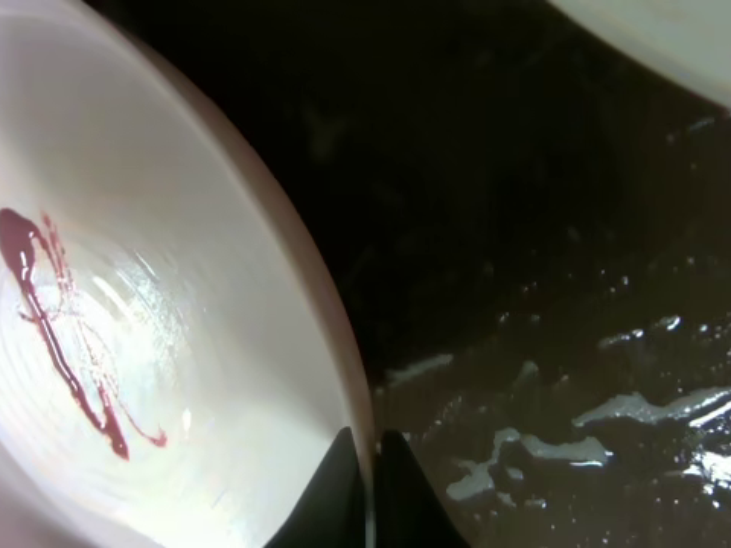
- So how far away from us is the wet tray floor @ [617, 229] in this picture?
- 3.0 inches from the camera.
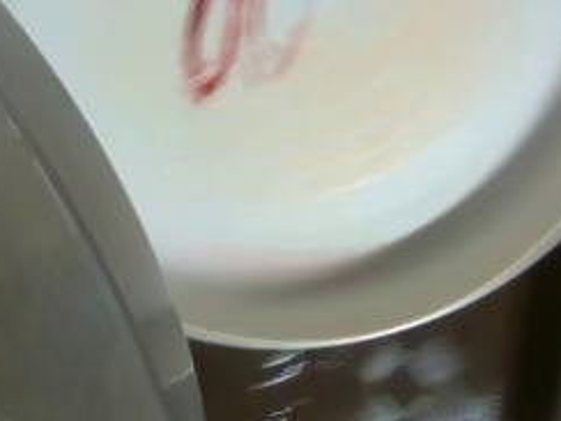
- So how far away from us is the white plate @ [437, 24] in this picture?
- 8.2 inches from the camera.
